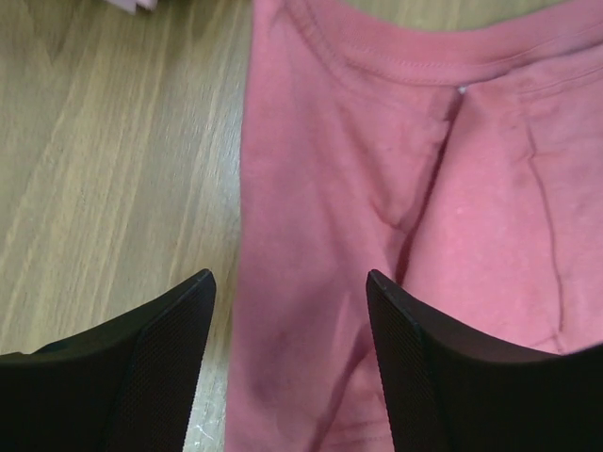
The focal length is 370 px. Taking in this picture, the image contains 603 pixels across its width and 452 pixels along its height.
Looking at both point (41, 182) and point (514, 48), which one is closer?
point (41, 182)

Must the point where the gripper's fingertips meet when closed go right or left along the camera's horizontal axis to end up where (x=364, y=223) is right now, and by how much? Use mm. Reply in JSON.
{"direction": "right", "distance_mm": 33}

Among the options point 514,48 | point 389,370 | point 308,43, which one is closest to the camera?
point 389,370

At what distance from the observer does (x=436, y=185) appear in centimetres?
16.3

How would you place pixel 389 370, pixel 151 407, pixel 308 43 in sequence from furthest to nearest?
1. pixel 308 43
2. pixel 389 370
3. pixel 151 407

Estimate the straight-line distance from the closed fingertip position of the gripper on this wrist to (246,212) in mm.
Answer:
33

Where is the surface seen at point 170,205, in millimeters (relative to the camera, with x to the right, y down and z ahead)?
(-61, -11, 167)

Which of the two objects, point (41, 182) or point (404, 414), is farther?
point (41, 182)

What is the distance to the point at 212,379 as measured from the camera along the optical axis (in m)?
0.167

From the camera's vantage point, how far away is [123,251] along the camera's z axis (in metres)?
0.164

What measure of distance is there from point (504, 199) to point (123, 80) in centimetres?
18.1

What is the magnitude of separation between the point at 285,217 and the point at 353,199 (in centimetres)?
3.1

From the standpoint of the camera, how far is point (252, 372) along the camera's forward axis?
0.536ft

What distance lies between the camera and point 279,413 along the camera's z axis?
170 millimetres

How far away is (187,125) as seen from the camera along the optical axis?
168mm

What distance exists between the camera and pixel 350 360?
0.563 feet

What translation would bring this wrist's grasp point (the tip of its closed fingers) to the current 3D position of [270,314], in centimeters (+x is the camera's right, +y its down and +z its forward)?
(-0.8, 1.7, 0.9)

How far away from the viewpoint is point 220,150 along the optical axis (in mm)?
170

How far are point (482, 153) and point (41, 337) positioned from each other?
211 millimetres

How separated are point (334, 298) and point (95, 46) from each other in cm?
15.5

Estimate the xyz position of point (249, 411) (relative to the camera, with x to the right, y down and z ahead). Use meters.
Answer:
(-0.025, 0.082, 0.166)

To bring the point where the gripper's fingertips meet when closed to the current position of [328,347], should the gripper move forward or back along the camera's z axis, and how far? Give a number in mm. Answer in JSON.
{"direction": "forward", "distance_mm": 21}

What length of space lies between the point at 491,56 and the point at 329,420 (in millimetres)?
193

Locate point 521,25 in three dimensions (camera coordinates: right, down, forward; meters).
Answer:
(0.109, -0.103, 0.183)

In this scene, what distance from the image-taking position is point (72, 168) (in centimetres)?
16.2

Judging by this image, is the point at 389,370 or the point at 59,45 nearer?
the point at 389,370

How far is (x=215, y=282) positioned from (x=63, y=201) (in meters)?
0.076
